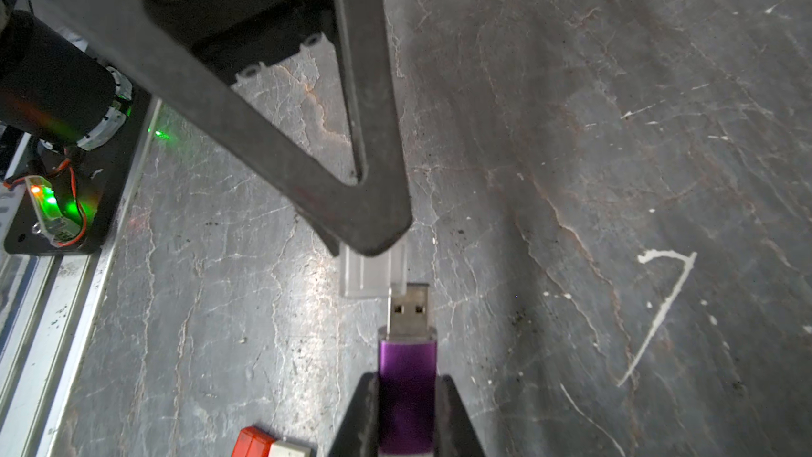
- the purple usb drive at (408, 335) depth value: 0.09 m
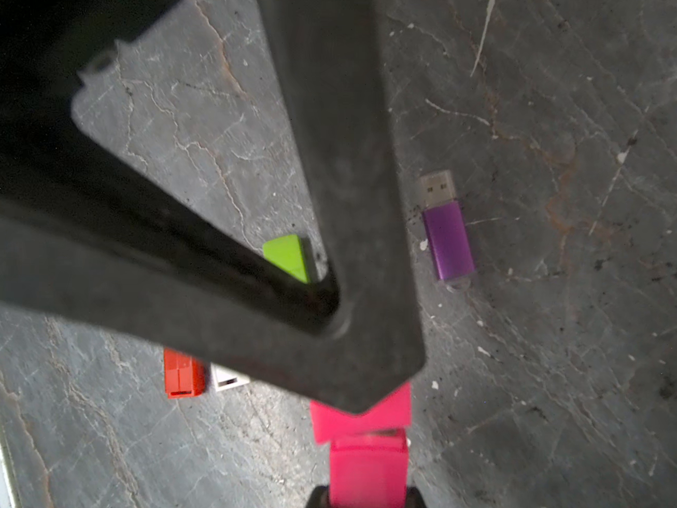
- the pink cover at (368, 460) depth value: 0.08 m
